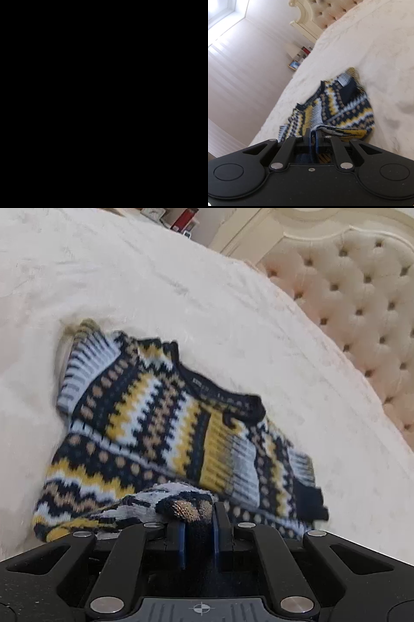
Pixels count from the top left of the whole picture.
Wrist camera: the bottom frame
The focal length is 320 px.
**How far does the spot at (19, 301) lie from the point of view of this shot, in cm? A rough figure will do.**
roughly 32 cm

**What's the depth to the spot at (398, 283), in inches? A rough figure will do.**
roughly 42 in

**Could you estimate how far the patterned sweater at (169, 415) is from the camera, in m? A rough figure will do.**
roughly 0.37 m

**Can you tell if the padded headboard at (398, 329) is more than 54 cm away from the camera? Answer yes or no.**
yes

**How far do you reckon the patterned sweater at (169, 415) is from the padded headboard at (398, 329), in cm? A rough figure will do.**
roughly 119 cm

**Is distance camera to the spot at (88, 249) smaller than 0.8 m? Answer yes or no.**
yes

